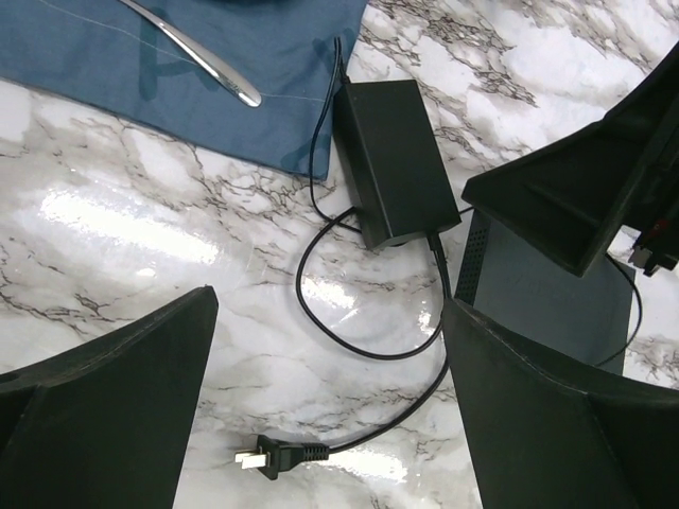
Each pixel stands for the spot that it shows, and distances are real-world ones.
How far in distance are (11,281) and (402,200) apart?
0.734ft

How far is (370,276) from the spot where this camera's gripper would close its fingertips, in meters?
0.147

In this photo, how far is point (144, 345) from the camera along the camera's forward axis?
0.322 feet

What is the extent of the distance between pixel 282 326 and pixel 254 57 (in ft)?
0.578

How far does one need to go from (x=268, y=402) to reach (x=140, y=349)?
17.7cm

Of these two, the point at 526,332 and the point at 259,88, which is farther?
the point at 526,332

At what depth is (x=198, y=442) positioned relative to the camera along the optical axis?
24.2 cm

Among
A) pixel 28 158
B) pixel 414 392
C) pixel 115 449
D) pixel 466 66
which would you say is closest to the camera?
pixel 115 449

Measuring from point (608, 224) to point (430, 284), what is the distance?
0.154 metres

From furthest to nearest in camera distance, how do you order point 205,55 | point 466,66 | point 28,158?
point 466,66 > point 205,55 > point 28,158

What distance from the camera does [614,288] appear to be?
0.344m

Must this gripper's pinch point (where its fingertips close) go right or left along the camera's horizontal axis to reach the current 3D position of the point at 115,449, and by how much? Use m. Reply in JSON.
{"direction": "left", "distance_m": 0.041}

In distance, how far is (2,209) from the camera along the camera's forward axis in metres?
0.221

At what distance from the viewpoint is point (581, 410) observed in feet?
0.201

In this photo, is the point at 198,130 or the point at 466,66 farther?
the point at 466,66

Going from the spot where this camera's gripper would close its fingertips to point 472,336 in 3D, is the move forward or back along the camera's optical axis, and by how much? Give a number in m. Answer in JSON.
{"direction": "back", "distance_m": 0.036}

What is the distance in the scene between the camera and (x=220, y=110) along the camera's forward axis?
262 mm

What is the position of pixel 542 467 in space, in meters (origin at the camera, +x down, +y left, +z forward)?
(0.037, -0.036, 0.073)

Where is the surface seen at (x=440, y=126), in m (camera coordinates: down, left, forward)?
(-0.106, -0.079, 0.331)

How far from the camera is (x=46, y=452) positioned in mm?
66

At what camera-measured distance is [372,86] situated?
26.9 cm

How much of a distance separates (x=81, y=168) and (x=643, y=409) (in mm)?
273

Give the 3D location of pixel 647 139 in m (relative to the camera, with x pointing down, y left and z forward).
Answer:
(-0.046, -0.116, 0.156)

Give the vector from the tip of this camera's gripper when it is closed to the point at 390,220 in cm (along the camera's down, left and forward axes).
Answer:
(-4.3, -3.6, 10.7)

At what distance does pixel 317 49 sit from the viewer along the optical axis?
28.1cm

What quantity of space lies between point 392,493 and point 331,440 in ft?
0.194

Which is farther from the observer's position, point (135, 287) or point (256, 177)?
point (256, 177)
